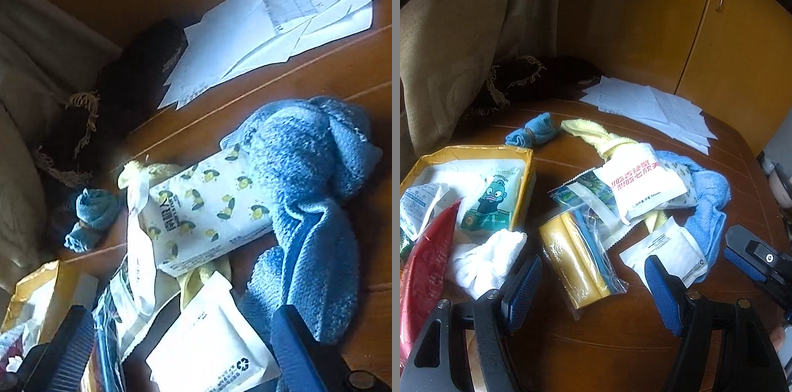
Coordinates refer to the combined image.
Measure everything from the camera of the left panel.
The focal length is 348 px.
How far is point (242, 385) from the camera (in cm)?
13.9
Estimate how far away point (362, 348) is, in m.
0.125
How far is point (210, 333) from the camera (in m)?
0.171
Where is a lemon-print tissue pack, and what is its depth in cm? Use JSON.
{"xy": [208, 212], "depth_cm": 19.1}
